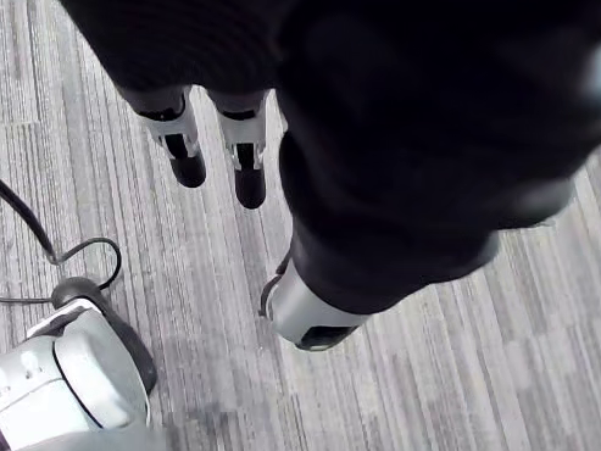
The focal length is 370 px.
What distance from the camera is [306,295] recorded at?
14.4 centimetres

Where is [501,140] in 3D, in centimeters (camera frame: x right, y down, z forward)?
(3.3, -1.4, 6.2)

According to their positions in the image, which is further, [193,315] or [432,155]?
[193,315]

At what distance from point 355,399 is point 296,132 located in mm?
675

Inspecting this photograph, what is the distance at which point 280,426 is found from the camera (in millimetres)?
614

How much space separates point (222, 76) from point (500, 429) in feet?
2.848

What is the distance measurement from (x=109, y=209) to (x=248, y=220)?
23.2 cm

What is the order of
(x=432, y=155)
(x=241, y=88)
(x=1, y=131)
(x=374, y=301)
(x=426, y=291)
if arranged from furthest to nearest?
(x=426, y=291) → (x=1, y=131) → (x=374, y=301) → (x=241, y=88) → (x=432, y=155)

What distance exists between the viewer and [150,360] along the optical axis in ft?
1.636

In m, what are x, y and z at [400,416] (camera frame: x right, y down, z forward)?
(0.186, 0.355, 0.670)

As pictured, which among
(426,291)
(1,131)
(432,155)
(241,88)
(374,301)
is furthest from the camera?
(426,291)

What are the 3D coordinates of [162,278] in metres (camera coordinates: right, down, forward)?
(-0.232, 0.090, 0.613)

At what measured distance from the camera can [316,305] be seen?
0.472 feet

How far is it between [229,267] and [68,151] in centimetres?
32.7

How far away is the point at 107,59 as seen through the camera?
0.093 m

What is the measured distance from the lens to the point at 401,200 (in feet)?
0.259

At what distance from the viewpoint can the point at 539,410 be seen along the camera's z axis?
74.4cm

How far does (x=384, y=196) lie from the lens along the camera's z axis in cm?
7.9

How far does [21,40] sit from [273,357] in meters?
0.688

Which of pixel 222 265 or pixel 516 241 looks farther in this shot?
pixel 516 241

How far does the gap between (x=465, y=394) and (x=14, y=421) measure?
2.396 feet

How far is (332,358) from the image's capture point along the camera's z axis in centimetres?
66.0

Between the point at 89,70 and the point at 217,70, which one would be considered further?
the point at 89,70
